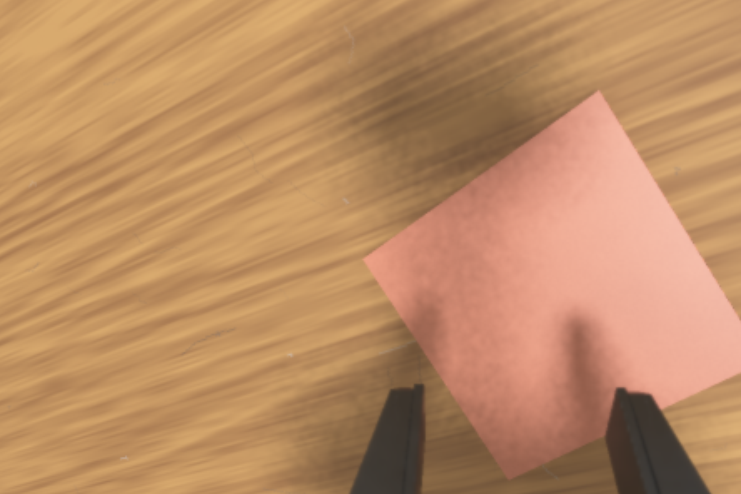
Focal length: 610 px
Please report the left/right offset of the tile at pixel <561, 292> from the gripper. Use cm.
right 1.4
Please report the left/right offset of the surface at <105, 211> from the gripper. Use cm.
left 11.8
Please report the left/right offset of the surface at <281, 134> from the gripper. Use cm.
left 5.8
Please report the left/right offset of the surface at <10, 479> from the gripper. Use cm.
left 18.1
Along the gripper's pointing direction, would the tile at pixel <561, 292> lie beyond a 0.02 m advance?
Yes.
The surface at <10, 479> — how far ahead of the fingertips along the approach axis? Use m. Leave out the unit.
0.075
